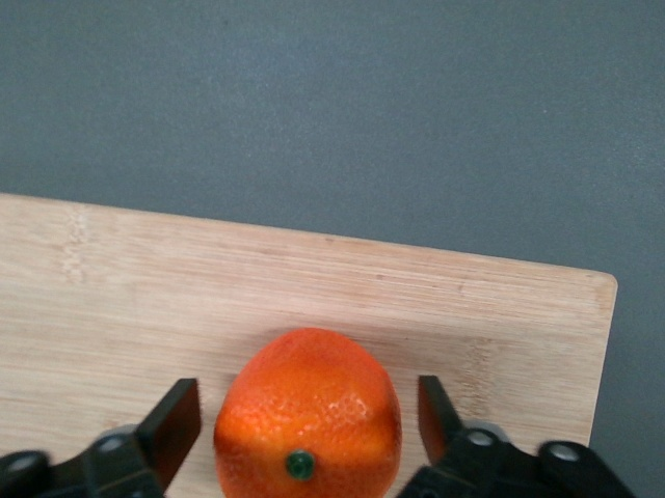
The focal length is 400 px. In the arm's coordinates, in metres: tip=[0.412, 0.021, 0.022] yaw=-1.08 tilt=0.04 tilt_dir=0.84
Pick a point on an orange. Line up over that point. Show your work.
Orange: pixel (308, 425)
Spot straight below the gripper: (310, 405)
Error right in the picture ≈ 0.003 m
Error up in the picture ≈ 0.011 m (as if seen from straight overhead; perspective puts the point's pixel below the landing spot)
Picture right, in the arm's axes = (cos(yaw), sin(yaw)) = (cos(-1.08), sin(-1.08)) = (0.471, -0.882)
Picture up, in the arm's axes = (-sin(yaw), cos(yaw)) = (0.882, 0.471)
Move = error right × picture right + error up × picture up = 0.003 × (0.471, -0.882) + 0.011 × (0.882, 0.471) = (0.011, 0.003) m
Goal = tip + move = (0.412, 0.021) + (0.011, 0.003) = (0.423, 0.024) m
Length of the move = √(0.011² + 0.003²) = 0.011 m
Already lined up (within 0.02 m)? 0.011 < 0.02, so yes
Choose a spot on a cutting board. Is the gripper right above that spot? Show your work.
Cutting board: pixel (123, 303)
Spot straight below the gripper: (310, 405)
Error right in the picture ≈ -0.084 m
Error up in the picture ≈ 0.040 m
Picture right, in the arm's axes = (cos(yaw), sin(yaw)) = (cos(-1.08), sin(-1.08)) = (0.471, -0.882)
Picture up, in the arm's axes = (-sin(yaw), cos(yaw)) = (0.882, 0.471)
Move = error right × picture right + error up × picture up = -0.084 × (0.471, -0.882) + 0.040 × (0.882, 0.471) = (-0.004, 0.093) m
Goal = tip + move = (0.412, 0.021) + (-0.004, 0.093) = (0.408, 0.114) m
Length of the move = √((-0.004)² + 0.093²) = 0.093 m
Lined up (within 0.02 m)? 0.093 ≥ 0.02, so no
